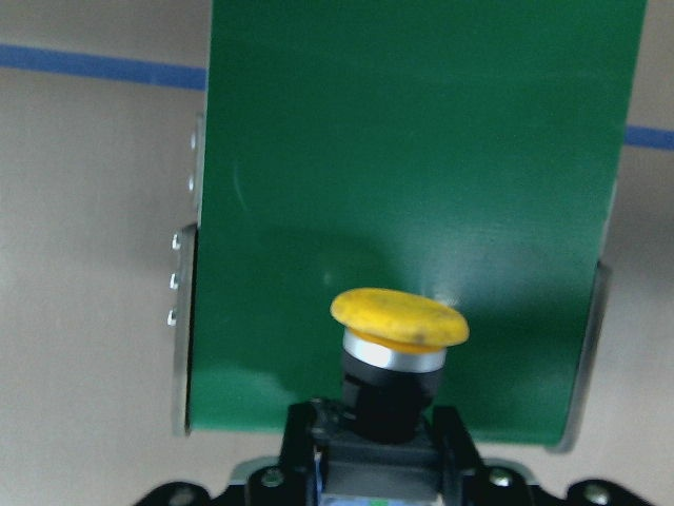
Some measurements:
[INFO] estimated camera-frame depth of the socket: no socket in this image
